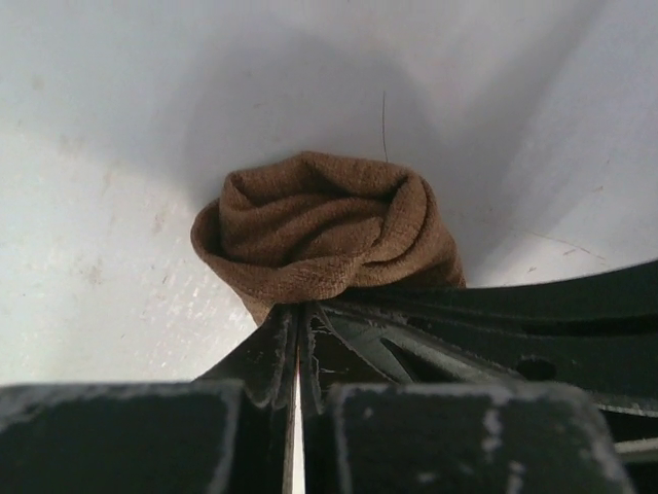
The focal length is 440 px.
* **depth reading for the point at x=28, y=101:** 10.1 centimetres
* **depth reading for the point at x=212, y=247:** 13.3 centimetres
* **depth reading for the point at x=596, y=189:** 19.0 centimetres
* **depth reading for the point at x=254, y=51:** 11.0 centimetres
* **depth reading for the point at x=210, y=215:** 13.3 centimetres
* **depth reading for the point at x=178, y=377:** 19.2 centimetres
